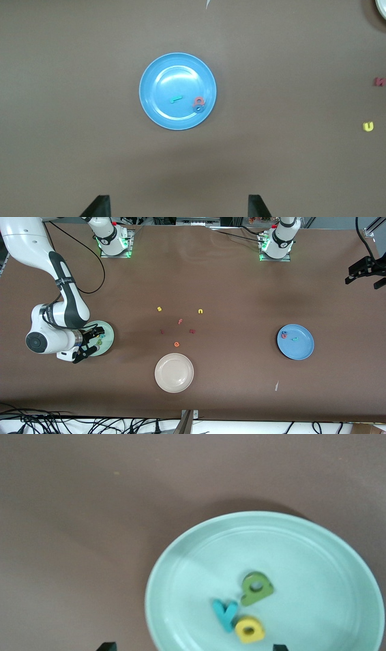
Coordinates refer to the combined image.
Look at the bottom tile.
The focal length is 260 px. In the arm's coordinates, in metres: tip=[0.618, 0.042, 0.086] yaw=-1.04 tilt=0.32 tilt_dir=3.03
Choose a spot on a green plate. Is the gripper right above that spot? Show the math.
Green plate: at (336, 559)
Spot straight below the gripper: (219, 586)
Offset right in the image: about 0.093 m
Offset up in the image: about 0.037 m
Image right, in the arm's axes = (cos(yaw), sin(yaw)) = (cos(-1.04), sin(-1.04)) = (0.506, -0.862)
Image up, in the arm's axes = (-sin(yaw), cos(yaw)) = (0.862, 0.506)
Move = offset right * image right + offset up * image up = 0.093 * (0.506, -0.862) + 0.037 * (0.862, 0.506) = (0.079, -0.061) m
New position = tip + move = (0.618, 0.042) + (0.079, -0.061) = (0.697, -0.019) m
Length of the move = sqrt(0.079^2 + (-0.061)^2) = 0.100 m
Lined up (within 0.02 m)? 0.100 >= 0.02, so no
